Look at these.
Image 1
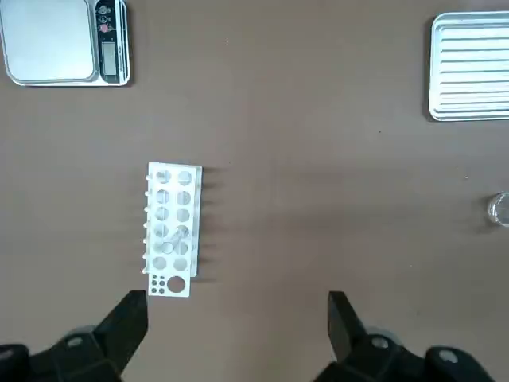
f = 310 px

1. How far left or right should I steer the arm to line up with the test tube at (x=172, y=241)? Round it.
Close to 0.13 metres to the left.
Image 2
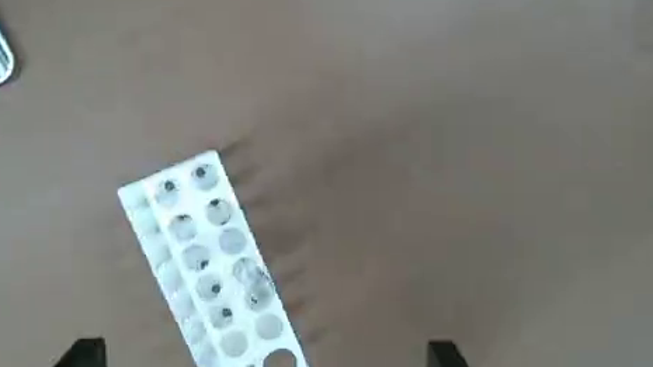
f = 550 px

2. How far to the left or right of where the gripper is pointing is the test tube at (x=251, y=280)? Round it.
It's 0.04 metres to the left.
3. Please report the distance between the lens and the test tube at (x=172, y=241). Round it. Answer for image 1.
Roughly 0.51 metres from the viewpoint.
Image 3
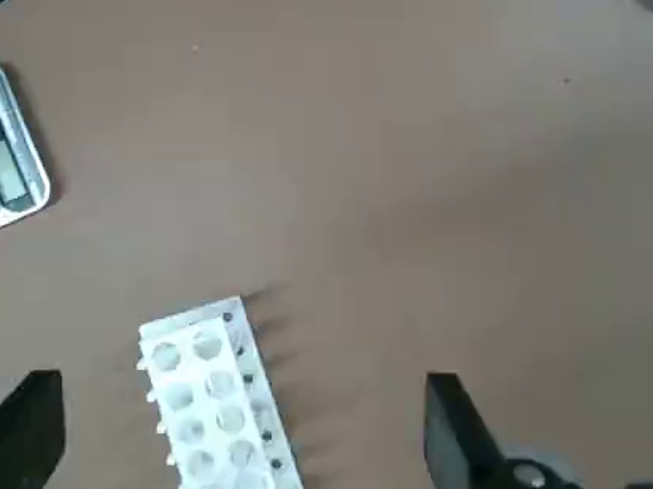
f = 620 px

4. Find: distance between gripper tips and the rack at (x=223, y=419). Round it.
Approximately 0.35 metres.
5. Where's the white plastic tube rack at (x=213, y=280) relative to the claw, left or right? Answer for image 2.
For the white plastic tube rack at (x=213, y=280), it's left.
